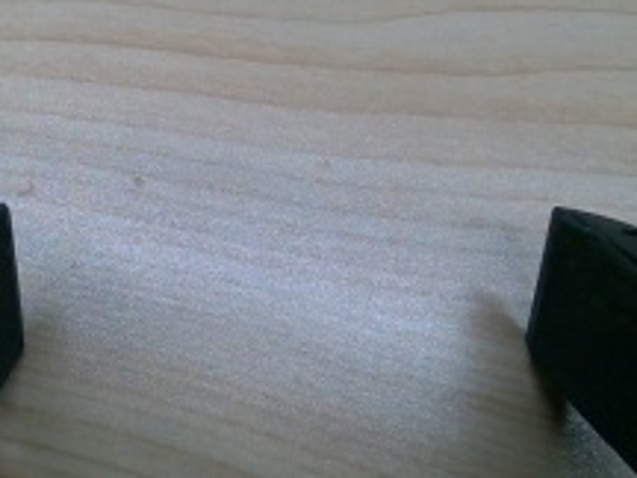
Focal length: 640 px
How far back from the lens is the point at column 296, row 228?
It's roughly 11.1 centimetres from the lens.
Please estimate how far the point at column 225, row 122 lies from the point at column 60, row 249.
My estimate is 3.8 centimetres.
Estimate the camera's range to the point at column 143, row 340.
About 9.9 centimetres from the camera.
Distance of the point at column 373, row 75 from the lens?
The point at column 373, row 75 sits about 12.8 centimetres away.
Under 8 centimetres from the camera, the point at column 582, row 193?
No
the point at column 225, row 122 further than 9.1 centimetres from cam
Yes
